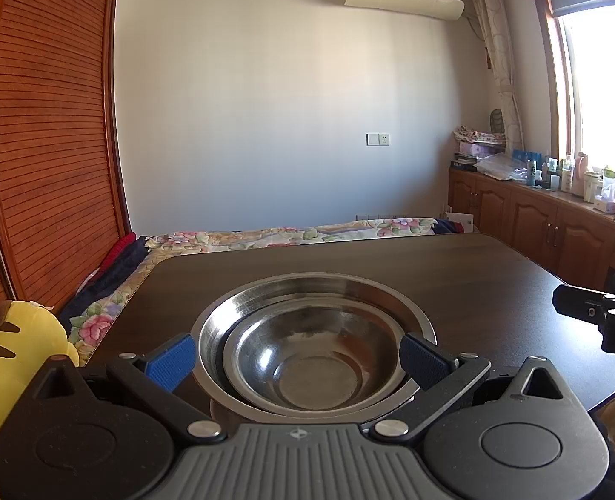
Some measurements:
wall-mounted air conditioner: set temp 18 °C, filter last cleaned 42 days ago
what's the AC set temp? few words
18 °C
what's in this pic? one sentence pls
A gripper faces shiny metal bowls, one inside the other, on a dark tabletop, with flowered fabric behind it and wooden cabinets by a window.
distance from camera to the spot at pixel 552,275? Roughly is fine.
around 39 cm
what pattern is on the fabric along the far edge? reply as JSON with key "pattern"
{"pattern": "floral"}
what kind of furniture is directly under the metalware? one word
Table
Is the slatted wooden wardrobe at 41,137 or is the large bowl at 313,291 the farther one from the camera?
the slatted wooden wardrobe
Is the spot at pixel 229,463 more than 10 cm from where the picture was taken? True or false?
false
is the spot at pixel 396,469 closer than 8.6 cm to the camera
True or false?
true
